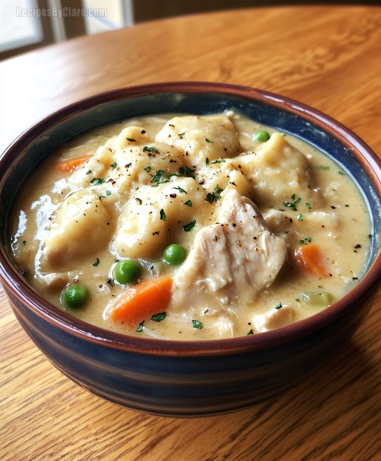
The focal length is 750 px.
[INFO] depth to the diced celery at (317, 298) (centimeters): 28.2
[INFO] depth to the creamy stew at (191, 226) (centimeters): 30.7
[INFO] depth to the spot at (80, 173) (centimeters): 33.5
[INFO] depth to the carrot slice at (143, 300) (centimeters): 27.7
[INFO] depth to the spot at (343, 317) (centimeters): 24.7
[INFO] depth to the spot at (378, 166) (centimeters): 30.7
